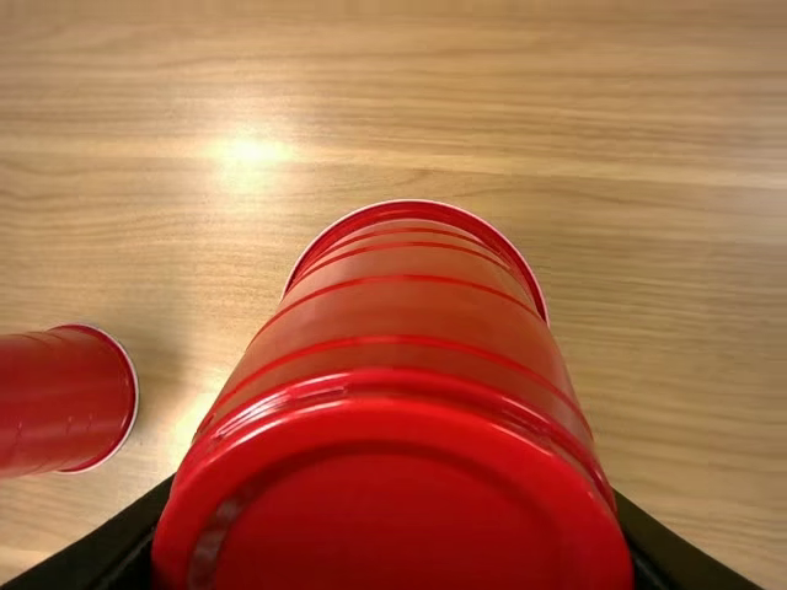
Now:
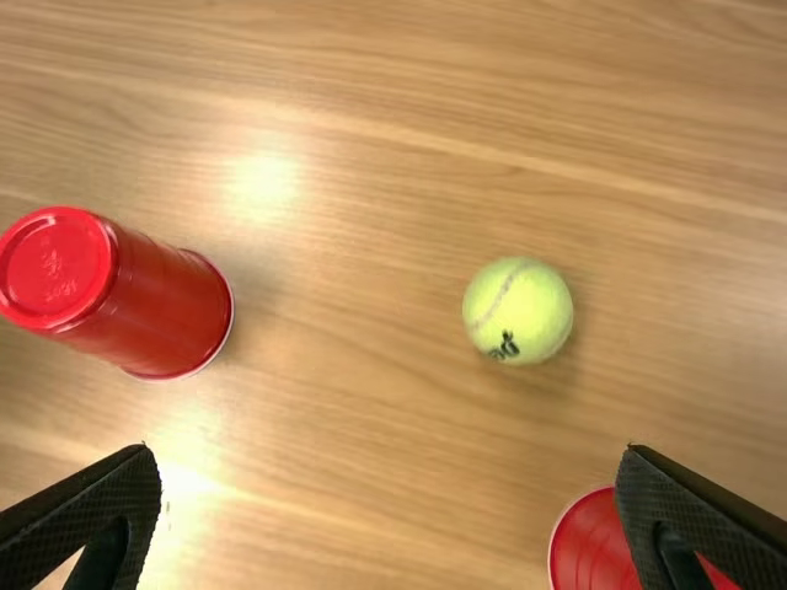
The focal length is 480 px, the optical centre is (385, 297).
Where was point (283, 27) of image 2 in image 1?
[143, 45]
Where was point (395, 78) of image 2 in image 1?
[274, 84]
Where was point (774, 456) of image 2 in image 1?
[749, 468]
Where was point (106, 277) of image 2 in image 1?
out of view
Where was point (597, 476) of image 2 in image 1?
hidden
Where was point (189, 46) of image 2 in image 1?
[45, 86]
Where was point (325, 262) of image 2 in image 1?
[225, 316]
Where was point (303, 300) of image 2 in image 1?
[208, 362]
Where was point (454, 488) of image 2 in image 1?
hidden
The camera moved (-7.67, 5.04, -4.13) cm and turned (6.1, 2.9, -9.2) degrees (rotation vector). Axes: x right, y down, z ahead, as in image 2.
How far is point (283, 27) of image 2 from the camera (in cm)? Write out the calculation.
Same point in image 1: (143, 45)
Lens distortion: small
With the camera's turn undone = (143, 45) rotated by (-6.1, -2.9, 9.2) degrees = (164, 66)
Shift in x = 164 - 283 = -119 px
Pixels from centre = 164 - 385 = -221 px
Depth = (focal length × move right - pixels from centre × move ahead) / shift = (480 × (-7.67) - (-221) × (-4.13)) / (-119) = (-3681.6 - 912.73) / (-119) = -4594.33 / (-119) = 38.6 cm
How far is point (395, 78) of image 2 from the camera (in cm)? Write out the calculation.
Same point in image 1: (274, 84)
Lens distortion: small
With the camera's turn undone = (274, 84) rotated by (-6.1, -2.9, 9.2) degrees = (284, 124)
Shift in x = 284 - 395 = -111 px
Pixels from centre = 284 - 385 = -101 px
Depth = (focal length × move right - pixels from centre × move ahead) / shift = (480 × (-7.67) - (-101) × (-4.13)) / (-111) = (-3681.6 - 417.13) / (-111) = -4098.73 / (-111) = 36.9 cm
